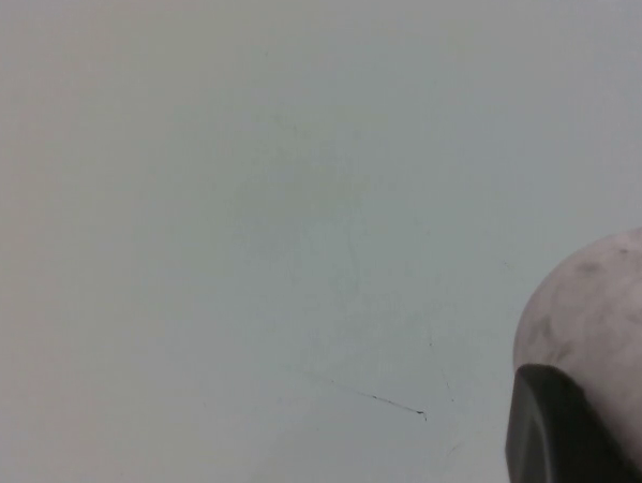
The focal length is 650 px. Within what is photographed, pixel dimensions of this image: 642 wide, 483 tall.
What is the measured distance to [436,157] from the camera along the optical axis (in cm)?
42.6

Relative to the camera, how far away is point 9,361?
0.383 metres

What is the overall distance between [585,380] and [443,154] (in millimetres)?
330

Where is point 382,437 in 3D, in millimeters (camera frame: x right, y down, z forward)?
(38, 122, 404)

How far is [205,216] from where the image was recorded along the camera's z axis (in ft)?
1.327

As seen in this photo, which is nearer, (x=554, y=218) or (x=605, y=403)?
(x=605, y=403)

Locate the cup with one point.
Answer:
[609,302]

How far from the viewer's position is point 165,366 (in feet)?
1.288

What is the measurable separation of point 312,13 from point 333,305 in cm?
18.7

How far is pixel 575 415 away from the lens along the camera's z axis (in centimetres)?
9.3

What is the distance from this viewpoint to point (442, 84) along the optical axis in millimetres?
429

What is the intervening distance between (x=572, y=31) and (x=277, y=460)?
1.109ft

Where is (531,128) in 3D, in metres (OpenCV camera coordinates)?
(0.139, -0.075, 0.434)

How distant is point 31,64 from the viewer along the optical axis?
399mm

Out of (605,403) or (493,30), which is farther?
(493,30)

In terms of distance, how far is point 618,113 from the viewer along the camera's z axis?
0.440m

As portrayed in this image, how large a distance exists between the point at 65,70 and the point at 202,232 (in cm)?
12.8
